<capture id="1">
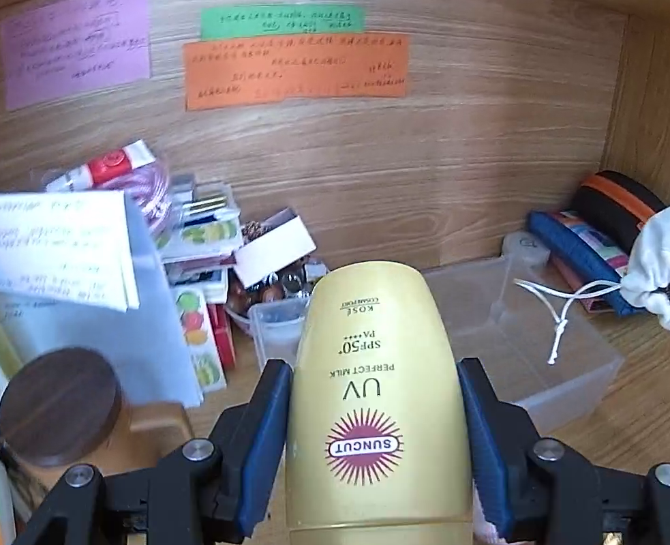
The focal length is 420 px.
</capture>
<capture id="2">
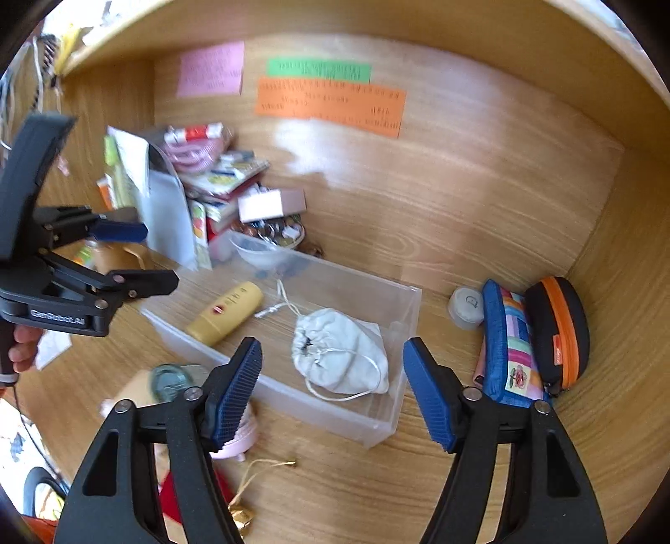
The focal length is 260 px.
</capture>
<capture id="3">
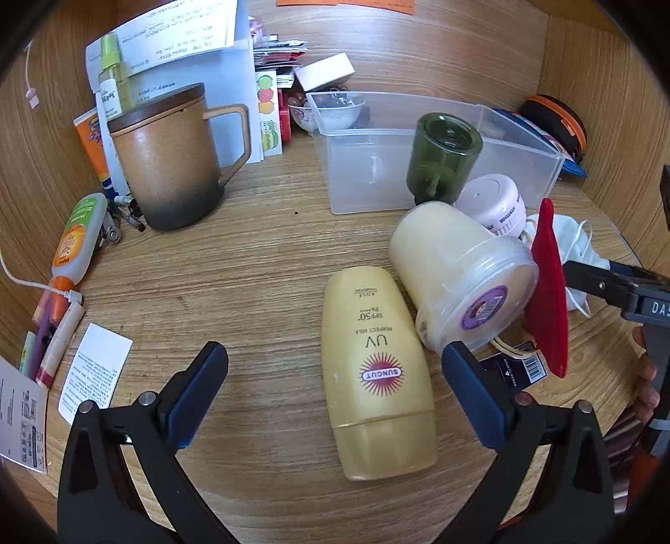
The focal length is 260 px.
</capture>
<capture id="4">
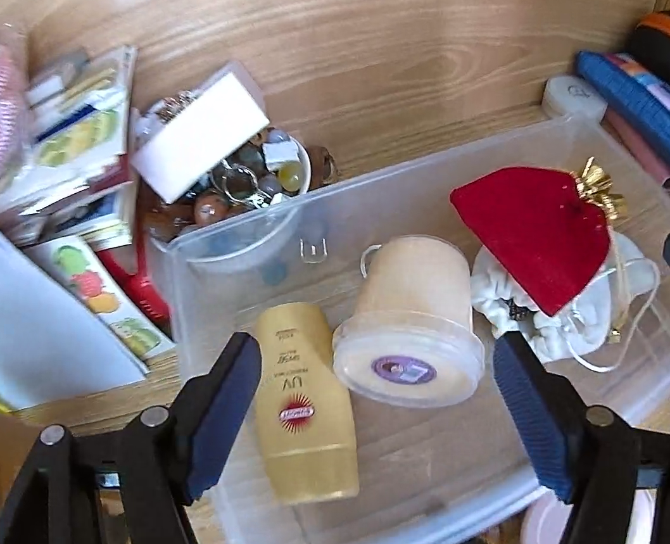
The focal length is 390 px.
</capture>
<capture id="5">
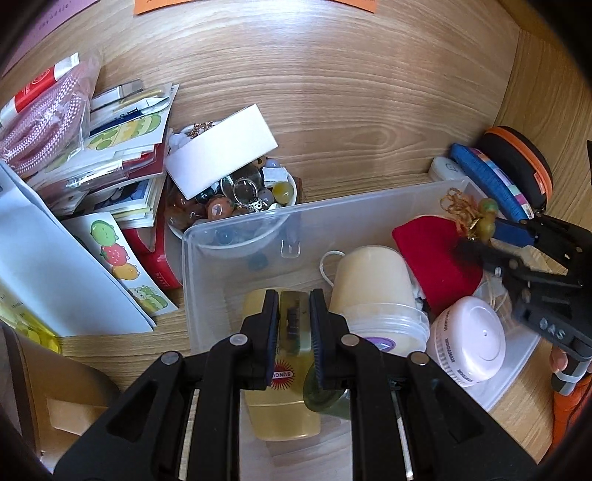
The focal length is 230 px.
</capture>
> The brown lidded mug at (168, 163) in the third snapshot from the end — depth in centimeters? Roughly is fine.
15 centimetres
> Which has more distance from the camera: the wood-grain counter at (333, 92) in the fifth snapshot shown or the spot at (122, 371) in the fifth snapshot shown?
the wood-grain counter at (333, 92) in the fifth snapshot shown
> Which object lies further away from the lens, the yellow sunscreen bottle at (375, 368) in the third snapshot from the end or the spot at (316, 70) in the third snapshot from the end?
the spot at (316, 70) in the third snapshot from the end
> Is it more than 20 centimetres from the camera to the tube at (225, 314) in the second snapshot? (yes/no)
yes
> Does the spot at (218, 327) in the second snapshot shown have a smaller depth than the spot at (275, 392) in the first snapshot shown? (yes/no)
no
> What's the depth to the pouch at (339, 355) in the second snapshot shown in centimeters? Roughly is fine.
24 centimetres
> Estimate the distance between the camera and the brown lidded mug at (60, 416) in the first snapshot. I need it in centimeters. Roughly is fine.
19 centimetres
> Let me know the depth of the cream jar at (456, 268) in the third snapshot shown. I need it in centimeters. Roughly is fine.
10 centimetres
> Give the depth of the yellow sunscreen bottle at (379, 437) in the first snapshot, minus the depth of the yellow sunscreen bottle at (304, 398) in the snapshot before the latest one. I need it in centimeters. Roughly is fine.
-9 centimetres
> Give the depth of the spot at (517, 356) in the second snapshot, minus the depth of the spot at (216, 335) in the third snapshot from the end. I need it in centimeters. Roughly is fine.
9 centimetres
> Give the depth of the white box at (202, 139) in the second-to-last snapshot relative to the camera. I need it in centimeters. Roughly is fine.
18 centimetres
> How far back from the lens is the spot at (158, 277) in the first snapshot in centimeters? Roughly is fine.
27 centimetres
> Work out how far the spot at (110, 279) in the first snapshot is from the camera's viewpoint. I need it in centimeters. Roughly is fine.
21 centimetres
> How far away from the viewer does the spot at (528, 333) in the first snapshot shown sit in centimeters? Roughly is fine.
37 centimetres
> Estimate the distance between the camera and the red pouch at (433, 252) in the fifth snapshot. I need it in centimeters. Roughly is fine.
14 centimetres
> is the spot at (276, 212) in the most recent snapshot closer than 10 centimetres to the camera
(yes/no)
no
